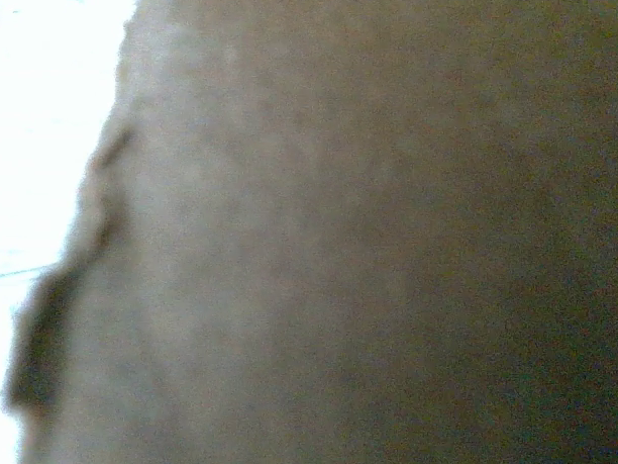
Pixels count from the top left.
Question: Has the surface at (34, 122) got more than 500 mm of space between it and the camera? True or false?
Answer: false

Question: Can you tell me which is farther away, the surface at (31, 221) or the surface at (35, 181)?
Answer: the surface at (31, 221)

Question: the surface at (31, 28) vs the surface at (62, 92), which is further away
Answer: the surface at (62, 92)

